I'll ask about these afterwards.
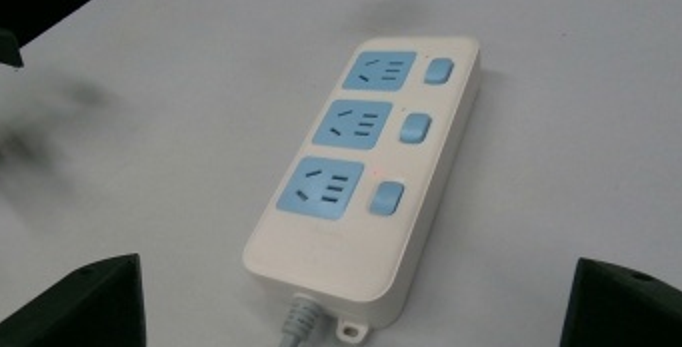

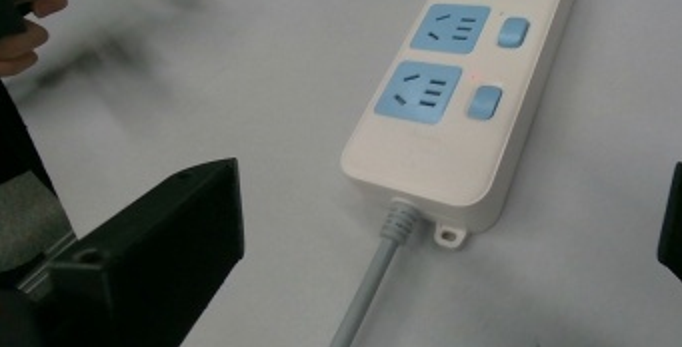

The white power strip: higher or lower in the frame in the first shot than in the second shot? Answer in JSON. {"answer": "lower"}
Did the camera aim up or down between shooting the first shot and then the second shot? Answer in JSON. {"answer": "down"}
